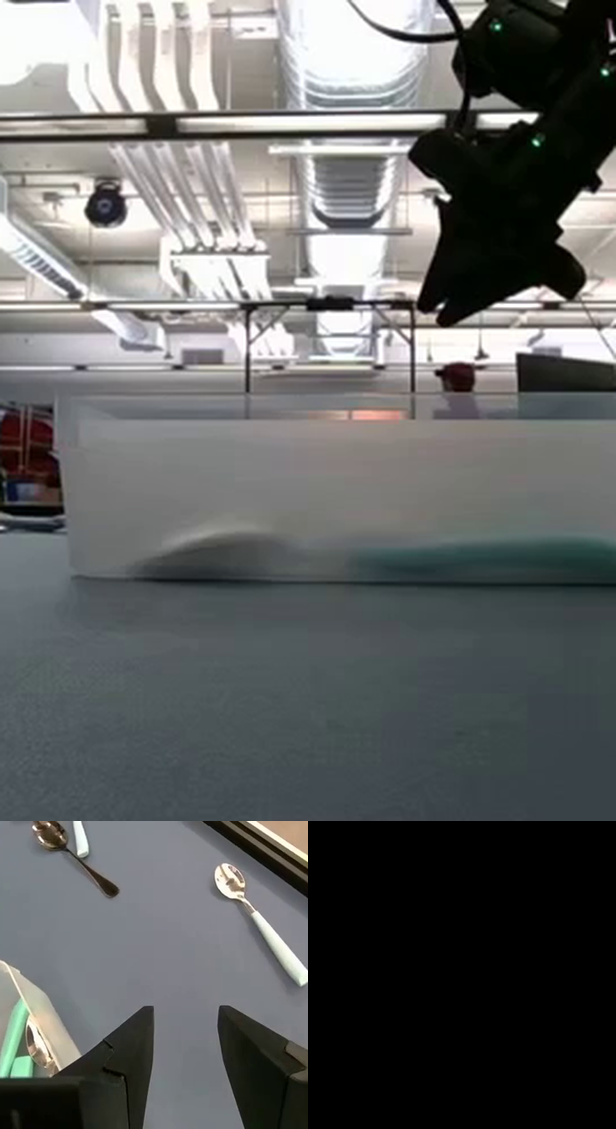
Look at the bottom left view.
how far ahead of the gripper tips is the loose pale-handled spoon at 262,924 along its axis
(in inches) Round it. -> Still 7 in.
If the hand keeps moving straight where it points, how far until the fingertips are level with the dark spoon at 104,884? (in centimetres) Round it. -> 26 cm forward.
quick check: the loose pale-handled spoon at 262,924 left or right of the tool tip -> Right, as far as I can tell.
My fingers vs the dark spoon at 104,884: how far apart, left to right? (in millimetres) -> I'd say 87 mm to the left.
